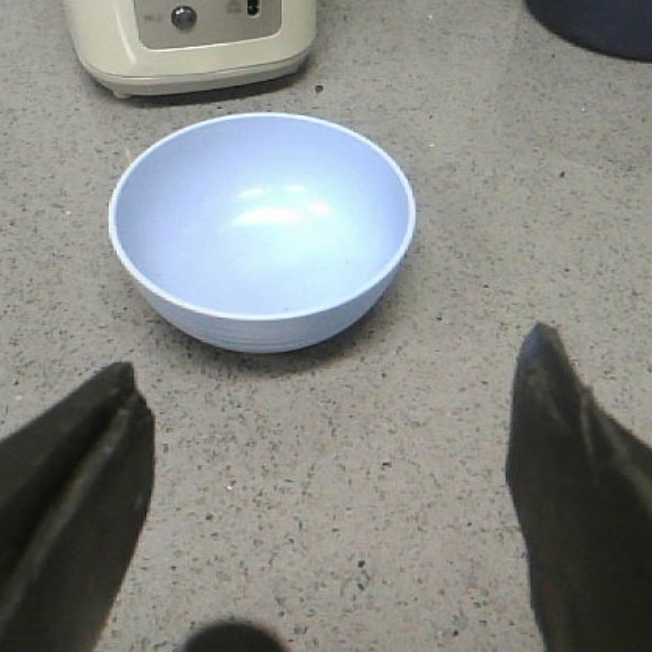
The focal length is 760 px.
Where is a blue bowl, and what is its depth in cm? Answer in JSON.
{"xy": [263, 224], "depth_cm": 39.2}
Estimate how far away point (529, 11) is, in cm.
58.0
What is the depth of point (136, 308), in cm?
36.4
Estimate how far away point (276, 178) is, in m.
0.39
